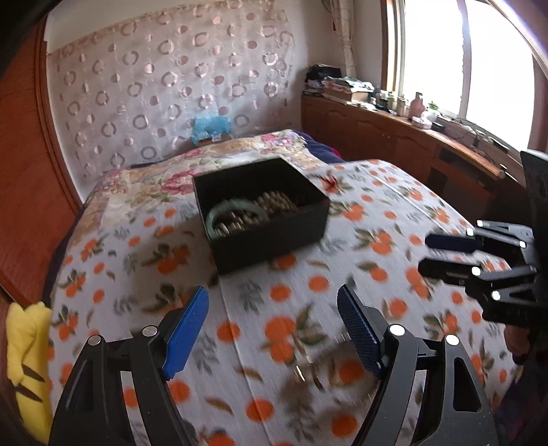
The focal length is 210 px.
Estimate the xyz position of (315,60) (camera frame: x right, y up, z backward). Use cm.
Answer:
(44.4, 184.0, -165.1)

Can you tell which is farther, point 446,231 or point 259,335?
point 446,231

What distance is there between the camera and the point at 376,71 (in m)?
1.336

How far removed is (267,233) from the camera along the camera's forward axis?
0.644 ft

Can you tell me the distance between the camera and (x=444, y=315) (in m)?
0.161

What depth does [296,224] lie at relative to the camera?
0.206 m

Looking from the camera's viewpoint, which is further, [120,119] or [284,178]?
[120,119]

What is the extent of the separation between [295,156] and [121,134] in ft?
5.258

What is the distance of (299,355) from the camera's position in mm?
152

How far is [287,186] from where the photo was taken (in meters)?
0.286

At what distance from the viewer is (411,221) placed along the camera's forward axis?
272 mm

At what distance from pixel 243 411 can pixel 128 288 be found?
0.180 metres

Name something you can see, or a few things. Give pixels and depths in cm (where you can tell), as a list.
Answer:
- wooden cabinet (394, 137): 116.8 cm
- green jade bangle (218, 211)
- yellow toy (24, 346)
- black open box (270, 233): 19.8 cm
- floral quilt (205, 164): 110.3 cm

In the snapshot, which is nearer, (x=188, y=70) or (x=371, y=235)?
(x=371, y=235)

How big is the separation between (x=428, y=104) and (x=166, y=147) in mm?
2258

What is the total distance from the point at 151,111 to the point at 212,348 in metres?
2.008

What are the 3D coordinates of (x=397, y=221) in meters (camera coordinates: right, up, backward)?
(0.183, 0.018, -0.273)

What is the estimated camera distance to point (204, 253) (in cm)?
23.6
